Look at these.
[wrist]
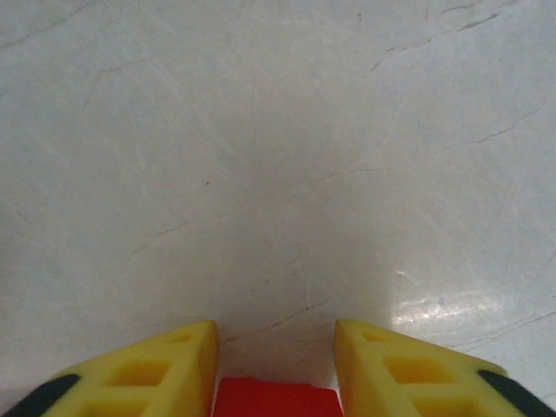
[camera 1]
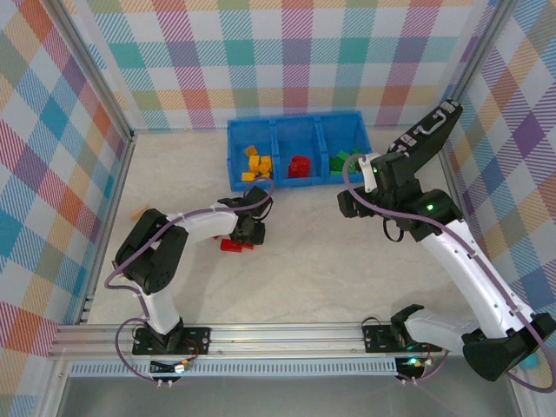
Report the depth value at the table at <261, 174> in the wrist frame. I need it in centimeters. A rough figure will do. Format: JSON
{"result_cm": 9}
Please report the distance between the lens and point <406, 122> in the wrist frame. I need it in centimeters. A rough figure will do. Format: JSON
{"result_cm": 8}
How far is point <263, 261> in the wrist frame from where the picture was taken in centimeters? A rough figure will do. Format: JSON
{"result_cm": 9}
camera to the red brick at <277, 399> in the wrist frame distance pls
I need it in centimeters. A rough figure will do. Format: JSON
{"result_cm": 9}
